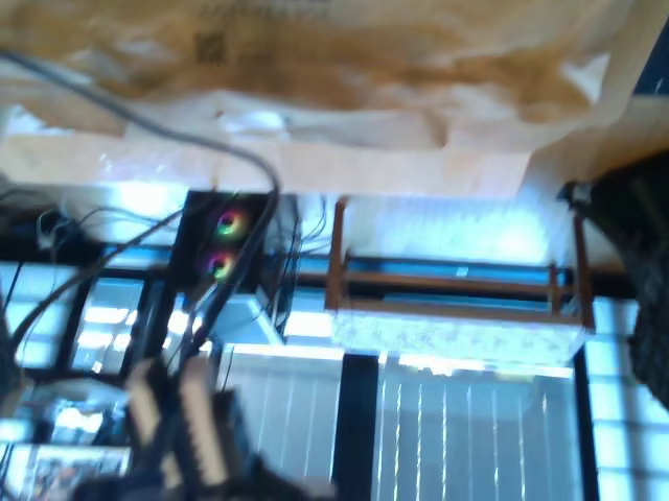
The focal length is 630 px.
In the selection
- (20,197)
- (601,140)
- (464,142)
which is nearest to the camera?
(464,142)

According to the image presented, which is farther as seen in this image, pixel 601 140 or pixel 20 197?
pixel 20 197

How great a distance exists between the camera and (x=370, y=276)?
2.270 meters

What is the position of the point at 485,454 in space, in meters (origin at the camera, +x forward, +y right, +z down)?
(2.422, 0.580, 0.758)

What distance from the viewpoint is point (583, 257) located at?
6.837ft

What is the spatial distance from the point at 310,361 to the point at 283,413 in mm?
230

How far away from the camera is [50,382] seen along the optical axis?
1715 millimetres

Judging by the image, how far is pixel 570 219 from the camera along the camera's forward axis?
205.4cm

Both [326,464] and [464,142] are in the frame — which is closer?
[464,142]

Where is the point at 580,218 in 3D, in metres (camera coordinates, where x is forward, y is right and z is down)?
(2.016, 0.783, -0.112)

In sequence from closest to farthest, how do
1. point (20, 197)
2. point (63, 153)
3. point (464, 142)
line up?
point (464, 142) < point (63, 153) < point (20, 197)

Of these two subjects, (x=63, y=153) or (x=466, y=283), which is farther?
(x=466, y=283)

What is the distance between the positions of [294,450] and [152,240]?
97.8 centimetres

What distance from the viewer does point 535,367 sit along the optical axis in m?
2.485

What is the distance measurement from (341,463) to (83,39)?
7.071 ft

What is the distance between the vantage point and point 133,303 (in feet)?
8.423

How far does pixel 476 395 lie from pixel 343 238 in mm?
859

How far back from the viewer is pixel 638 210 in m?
1.808

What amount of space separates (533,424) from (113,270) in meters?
1.767

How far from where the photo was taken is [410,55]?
0.441 metres

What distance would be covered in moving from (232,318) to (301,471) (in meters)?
0.872

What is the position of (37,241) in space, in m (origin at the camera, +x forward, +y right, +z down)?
(2.507, -1.152, -0.050)

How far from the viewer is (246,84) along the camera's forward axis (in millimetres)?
466
